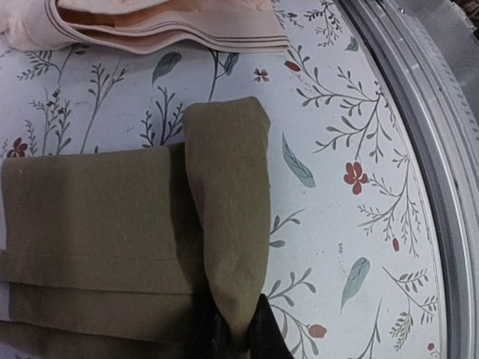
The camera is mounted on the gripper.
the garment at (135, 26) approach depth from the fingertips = 7.7 centimetres
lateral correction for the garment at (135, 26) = left
